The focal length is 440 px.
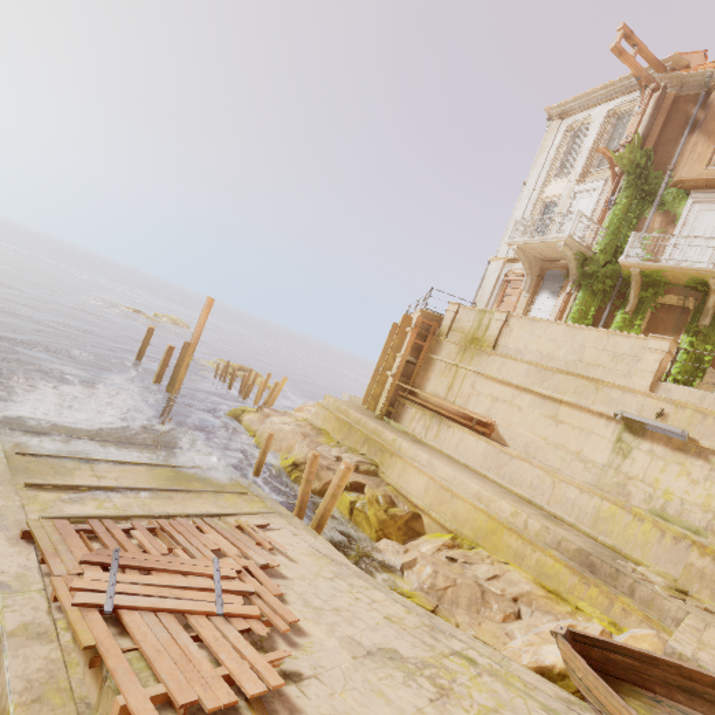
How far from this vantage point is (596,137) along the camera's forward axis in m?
21.8

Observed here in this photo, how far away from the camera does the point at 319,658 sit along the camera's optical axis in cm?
606

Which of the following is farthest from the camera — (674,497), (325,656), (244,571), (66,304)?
(66,304)

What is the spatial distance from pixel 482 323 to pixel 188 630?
14394 mm

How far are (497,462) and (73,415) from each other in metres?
14.2

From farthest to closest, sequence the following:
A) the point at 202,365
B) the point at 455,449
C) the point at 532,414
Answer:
the point at 202,365, the point at 455,449, the point at 532,414

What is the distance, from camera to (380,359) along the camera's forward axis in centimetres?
2460

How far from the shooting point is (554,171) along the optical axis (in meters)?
23.7

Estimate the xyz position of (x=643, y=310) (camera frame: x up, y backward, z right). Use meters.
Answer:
(1.75, -17.74, 10.92)

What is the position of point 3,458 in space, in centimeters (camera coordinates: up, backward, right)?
(-230, -930, -801)

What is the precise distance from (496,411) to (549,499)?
3425mm

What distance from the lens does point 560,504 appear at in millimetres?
12765

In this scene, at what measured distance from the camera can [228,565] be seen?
756 cm

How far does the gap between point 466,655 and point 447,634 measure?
640mm

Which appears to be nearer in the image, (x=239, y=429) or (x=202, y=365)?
(x=239, y=429)

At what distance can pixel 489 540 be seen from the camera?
11990 millimetres

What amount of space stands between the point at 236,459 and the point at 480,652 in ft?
42.0

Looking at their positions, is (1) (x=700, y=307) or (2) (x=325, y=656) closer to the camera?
(2) (x=325, y=656)

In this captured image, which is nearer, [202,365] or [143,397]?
[143,397]

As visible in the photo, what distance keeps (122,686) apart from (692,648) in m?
8.00

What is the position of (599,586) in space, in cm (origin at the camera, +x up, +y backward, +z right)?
(-505, -979, 525)

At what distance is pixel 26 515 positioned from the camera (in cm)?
769

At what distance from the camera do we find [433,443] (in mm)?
16683
